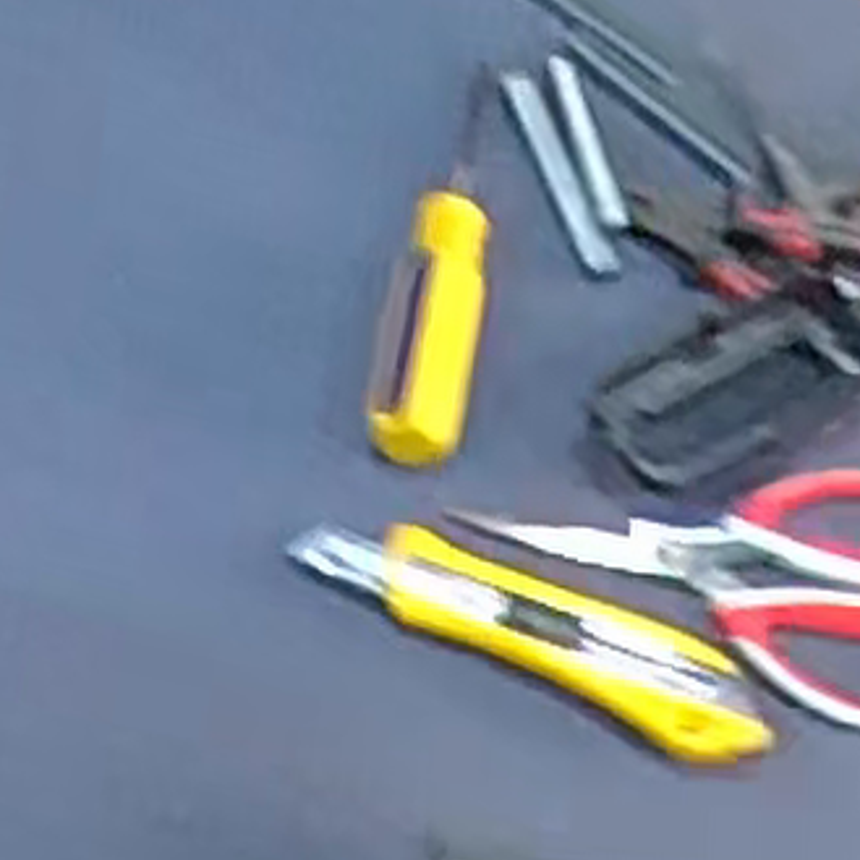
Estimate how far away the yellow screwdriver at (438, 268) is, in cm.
72.4
